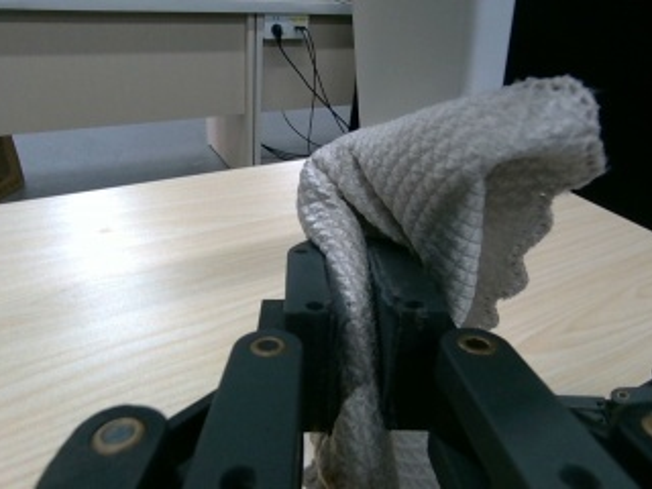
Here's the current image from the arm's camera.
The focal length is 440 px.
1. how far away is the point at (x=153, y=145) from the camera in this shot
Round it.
219 centimeters.
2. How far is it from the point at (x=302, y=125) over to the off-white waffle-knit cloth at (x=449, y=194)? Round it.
238 centimeters.
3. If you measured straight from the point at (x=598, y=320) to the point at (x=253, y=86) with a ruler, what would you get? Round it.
151 centimeters.
